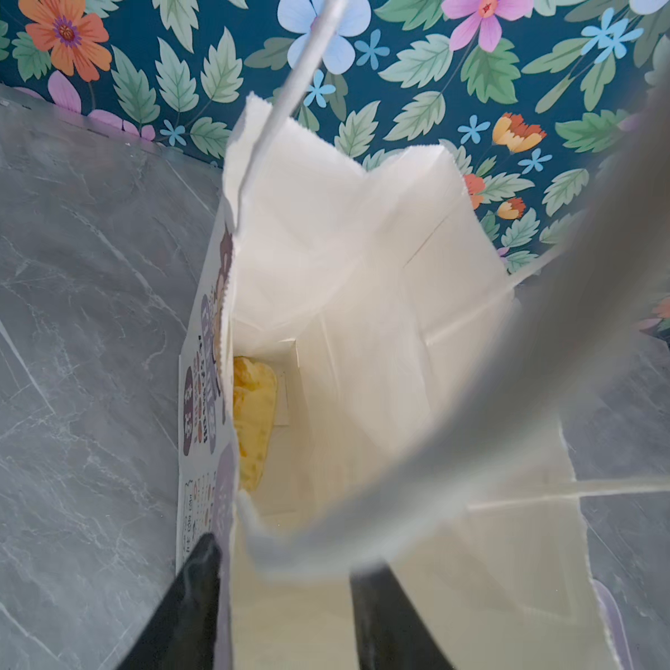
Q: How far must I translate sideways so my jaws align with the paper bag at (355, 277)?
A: right: 4.3 cm
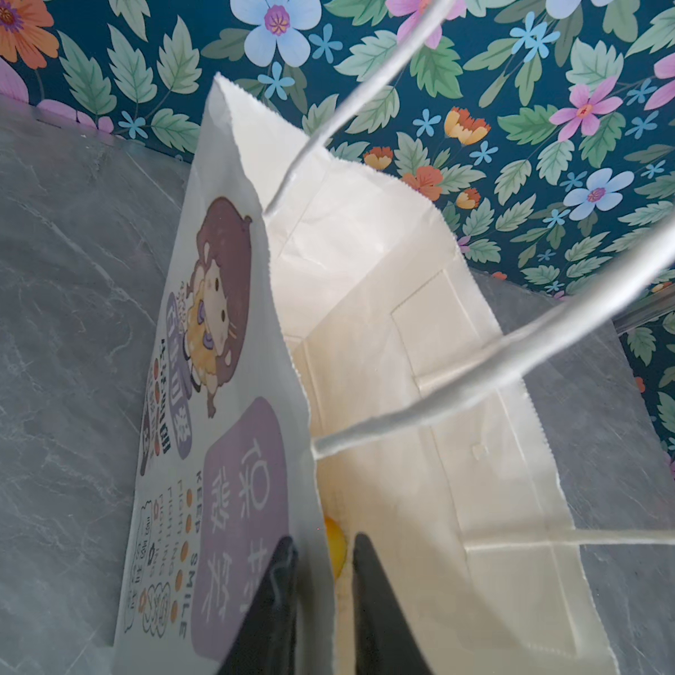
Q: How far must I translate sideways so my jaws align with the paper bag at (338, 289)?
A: right: 1.0 cm
